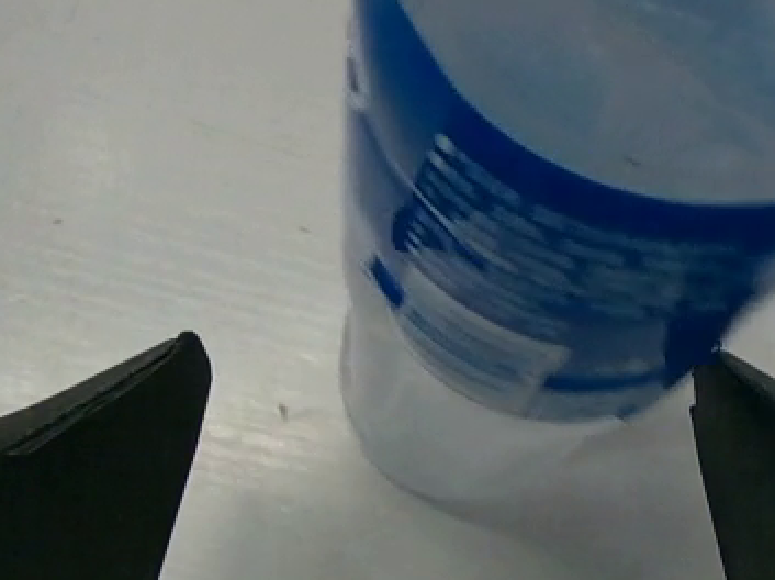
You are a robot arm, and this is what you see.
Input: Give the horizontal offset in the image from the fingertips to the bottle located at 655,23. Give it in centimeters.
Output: right: 2.0 cm
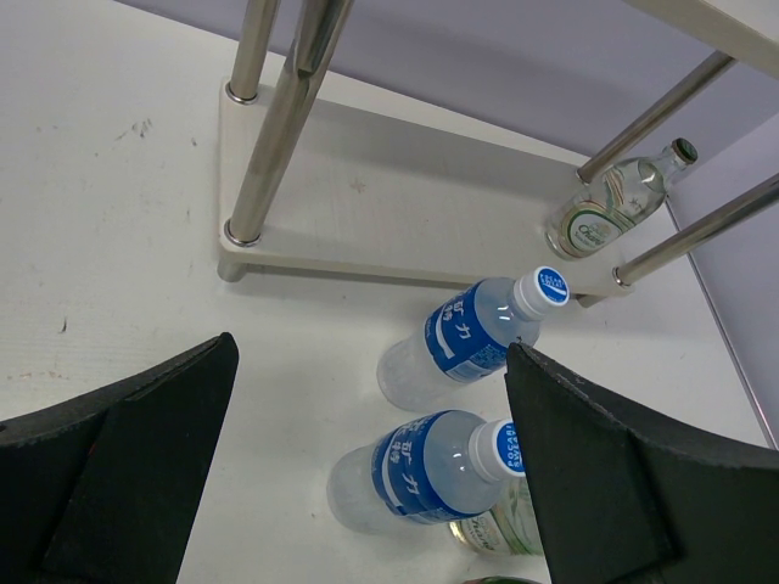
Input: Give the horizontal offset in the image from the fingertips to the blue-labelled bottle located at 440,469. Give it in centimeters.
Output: right: 3.4 cm
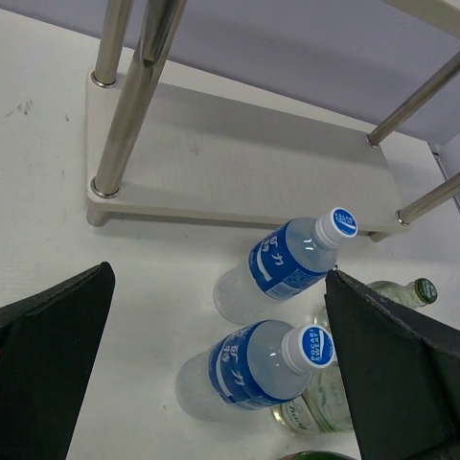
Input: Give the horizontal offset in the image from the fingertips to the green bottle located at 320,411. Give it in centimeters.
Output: right: 9.0 cm
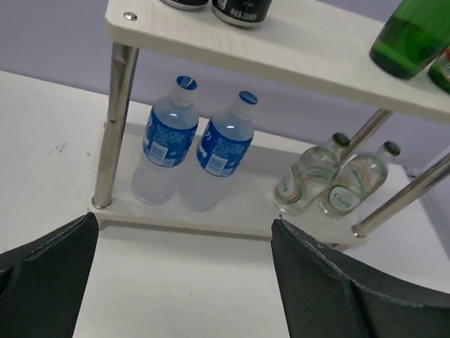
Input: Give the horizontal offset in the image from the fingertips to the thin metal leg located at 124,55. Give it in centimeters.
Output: left: 6.3 cm
